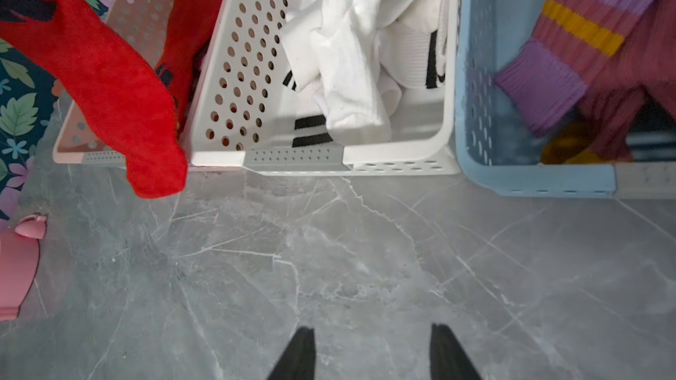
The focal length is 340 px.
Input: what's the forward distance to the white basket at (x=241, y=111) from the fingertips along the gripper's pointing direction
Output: 23.2 centimeters.
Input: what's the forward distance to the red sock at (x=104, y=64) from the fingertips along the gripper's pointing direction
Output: 15.8 centimeters.
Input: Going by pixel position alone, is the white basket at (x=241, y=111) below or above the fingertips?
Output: Above.
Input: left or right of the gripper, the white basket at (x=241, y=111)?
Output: Left.
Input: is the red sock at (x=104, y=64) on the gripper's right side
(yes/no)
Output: No.
